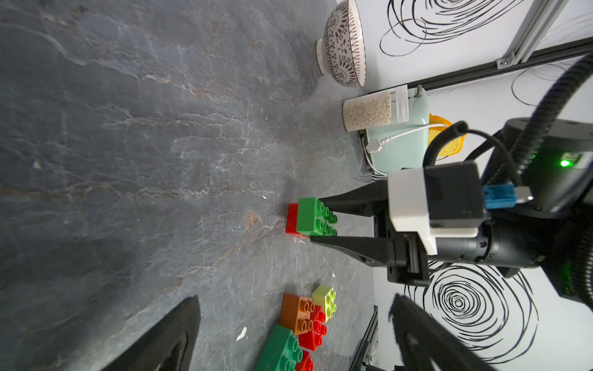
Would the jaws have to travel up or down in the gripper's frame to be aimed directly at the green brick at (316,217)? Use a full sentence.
In the gripper's frame, pointing straight at the green brick at (316,217) requires the gripper to move down.
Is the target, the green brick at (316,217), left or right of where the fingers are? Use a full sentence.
With respect to the fingers, the green brick at (316,217) is located on the right.
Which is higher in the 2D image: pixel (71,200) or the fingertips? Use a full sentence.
Pixel (71,200) is higher in the 2D image.
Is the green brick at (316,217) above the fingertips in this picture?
Yes.
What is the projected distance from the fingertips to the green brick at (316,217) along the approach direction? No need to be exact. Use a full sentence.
Along the tool axis, the green brick at (316,217) sits beyond the tool tip by 0.11 metres.
